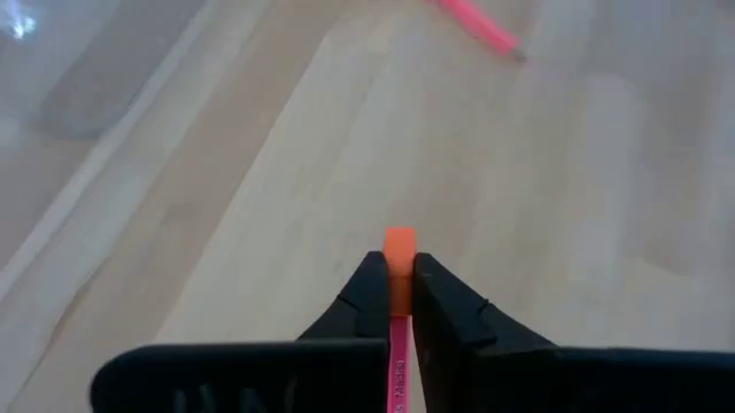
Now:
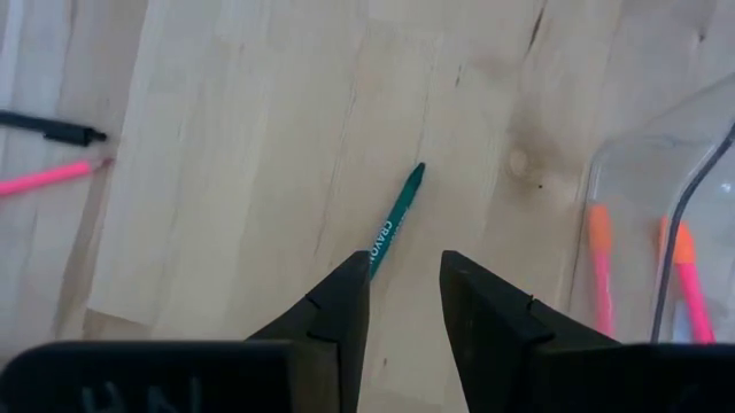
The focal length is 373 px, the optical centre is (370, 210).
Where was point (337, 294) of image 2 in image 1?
on the gripper
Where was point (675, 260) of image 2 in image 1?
out of view
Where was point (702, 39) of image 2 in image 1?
out of view
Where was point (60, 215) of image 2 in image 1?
out of view
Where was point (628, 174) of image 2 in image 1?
out of view
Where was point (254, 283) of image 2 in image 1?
out of view
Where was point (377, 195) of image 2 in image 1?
out of view
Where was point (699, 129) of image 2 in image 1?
out of view
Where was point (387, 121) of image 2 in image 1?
out of view
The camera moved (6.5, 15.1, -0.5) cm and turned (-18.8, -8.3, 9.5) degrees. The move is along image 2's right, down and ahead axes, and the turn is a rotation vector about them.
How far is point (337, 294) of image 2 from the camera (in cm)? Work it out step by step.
Same point in image 1: it moves with the camera, so can't triangulate
Depth ≈ 7.7 cm
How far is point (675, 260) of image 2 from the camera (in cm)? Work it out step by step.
Same point in image 1: out of view, so can't triangulate
Depth ≈ 20.8 cm
